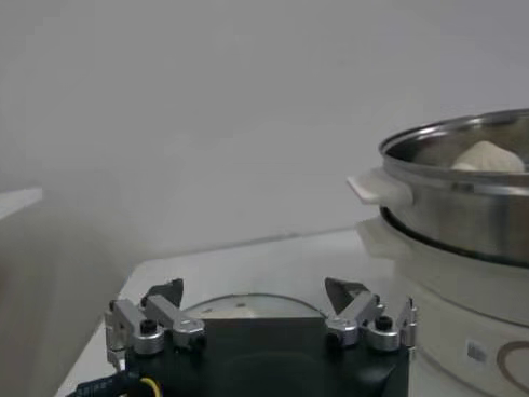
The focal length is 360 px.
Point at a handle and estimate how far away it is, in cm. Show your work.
Location: (380, 190)
Edges: (348, 182), (411, 192)
Apparent span = sqrt((411 - 348)^2 + (192 - 182)^2) = 64 px
Actual span ≈ 6.6 cm
Depth = focal length * actual span / apparent span = 360 * 6.6 / 64 = 37.1 cm
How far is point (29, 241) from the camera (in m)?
0.760
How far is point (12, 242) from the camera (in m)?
0.762
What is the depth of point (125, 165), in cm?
70.8
